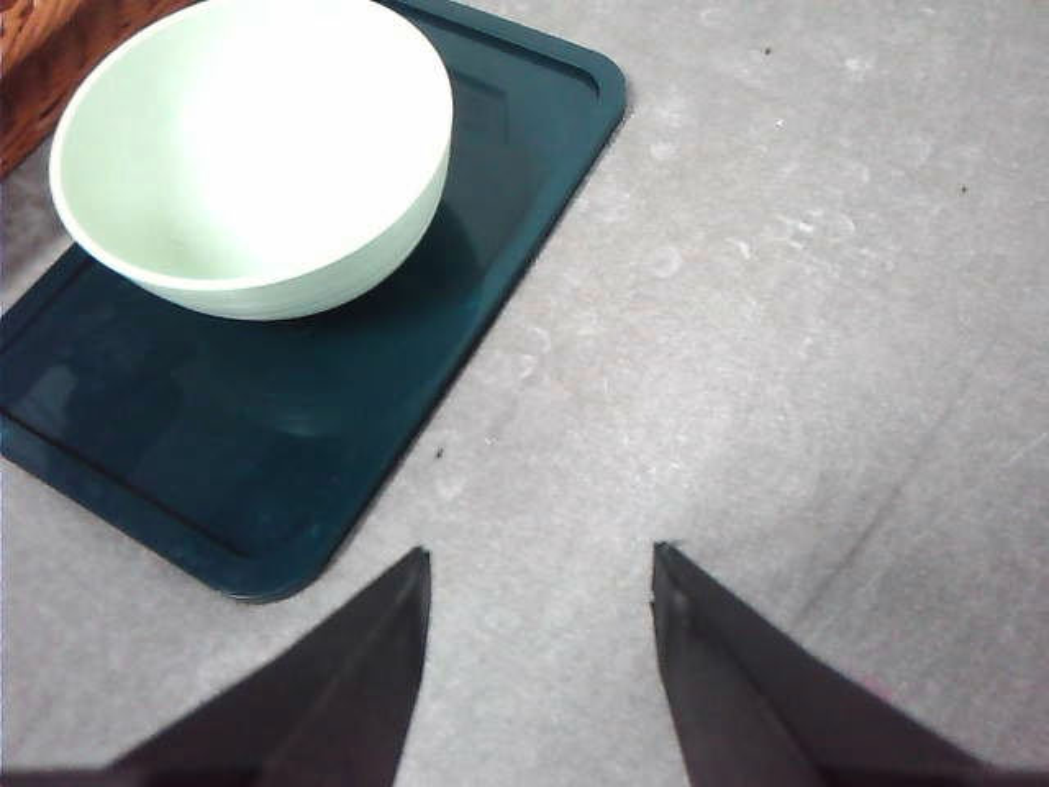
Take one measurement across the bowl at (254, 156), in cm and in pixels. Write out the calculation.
Actual size: about 12.6 cm
Edges: (48, 160), (448, 160)
Size in the image = 448 - 48 = 400 px
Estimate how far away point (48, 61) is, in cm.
30.4
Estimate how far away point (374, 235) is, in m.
0.223
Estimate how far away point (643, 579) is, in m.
0.242
